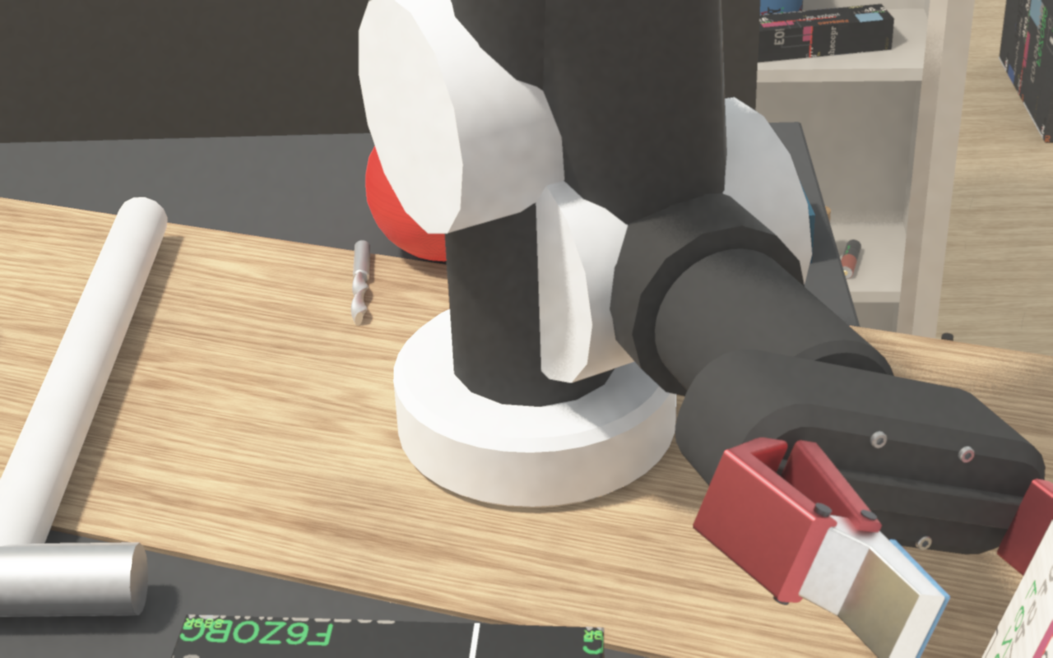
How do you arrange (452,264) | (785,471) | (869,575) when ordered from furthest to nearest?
1. (452,264)
2. (785,471)
3. (869,575)

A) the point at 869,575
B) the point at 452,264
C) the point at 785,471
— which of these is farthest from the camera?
the point at 452,264

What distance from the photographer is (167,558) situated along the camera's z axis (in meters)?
0.679

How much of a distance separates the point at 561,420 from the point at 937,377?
0.608 feet

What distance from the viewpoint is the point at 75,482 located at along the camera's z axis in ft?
2.356

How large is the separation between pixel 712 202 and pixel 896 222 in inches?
62.26

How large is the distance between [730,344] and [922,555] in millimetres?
151

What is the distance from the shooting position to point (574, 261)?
2.054 ft

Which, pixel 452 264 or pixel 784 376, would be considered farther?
pixel 452 264

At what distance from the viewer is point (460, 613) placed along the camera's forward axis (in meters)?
0.645

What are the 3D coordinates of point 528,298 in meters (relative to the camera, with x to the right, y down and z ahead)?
(0.001, -0.012, 0.665)

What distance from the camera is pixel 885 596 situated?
438 mm

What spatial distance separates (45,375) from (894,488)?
42.8 cm

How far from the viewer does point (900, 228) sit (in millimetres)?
2143

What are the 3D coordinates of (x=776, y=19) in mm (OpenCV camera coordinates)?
(274, -339, 1893)

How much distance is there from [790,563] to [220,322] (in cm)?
43.1

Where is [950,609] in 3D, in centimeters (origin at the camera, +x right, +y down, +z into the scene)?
(15.6, 10.3, 63.7)

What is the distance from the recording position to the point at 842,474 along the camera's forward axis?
0.504 meters

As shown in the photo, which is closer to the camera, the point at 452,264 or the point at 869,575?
the point at 869,575

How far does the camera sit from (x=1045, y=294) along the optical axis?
2561 millimetres

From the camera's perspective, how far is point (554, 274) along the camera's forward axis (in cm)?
64.5

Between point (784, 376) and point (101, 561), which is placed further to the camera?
point (101, 561)

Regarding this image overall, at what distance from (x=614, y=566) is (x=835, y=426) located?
18.2 cm
